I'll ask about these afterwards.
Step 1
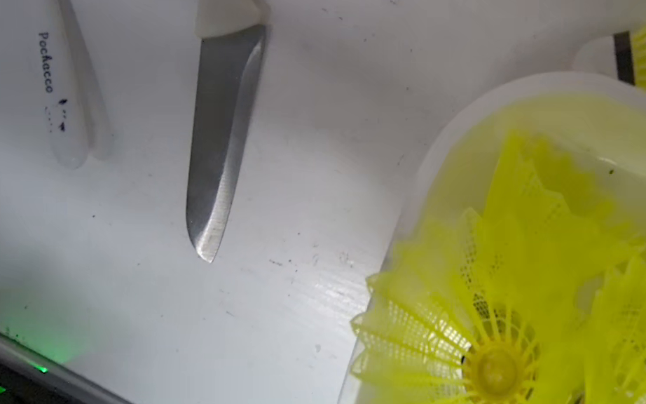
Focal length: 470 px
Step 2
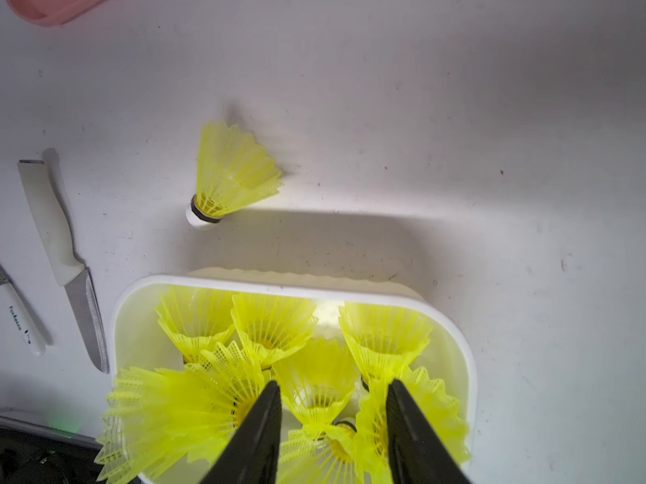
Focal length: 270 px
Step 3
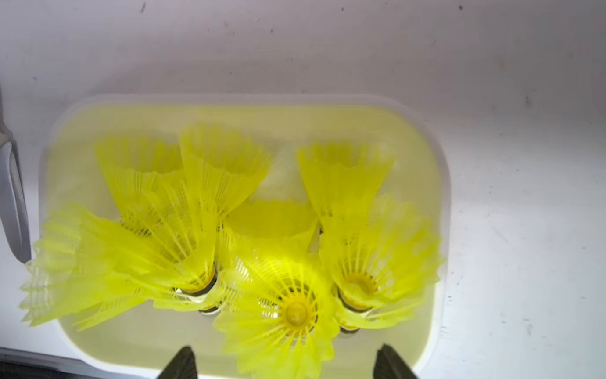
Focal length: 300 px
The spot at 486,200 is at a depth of 22.6 cm.
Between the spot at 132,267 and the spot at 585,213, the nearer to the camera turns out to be the spot at 132,267.
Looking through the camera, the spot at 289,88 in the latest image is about 22.4 cm away.
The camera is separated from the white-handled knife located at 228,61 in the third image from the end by 22.3 cm.
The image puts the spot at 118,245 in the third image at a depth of 16.2 cm.
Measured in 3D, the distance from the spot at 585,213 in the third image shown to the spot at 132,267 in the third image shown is 30.2 cm.
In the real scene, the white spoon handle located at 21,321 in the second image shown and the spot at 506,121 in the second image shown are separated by 46.6 cm, point to point.
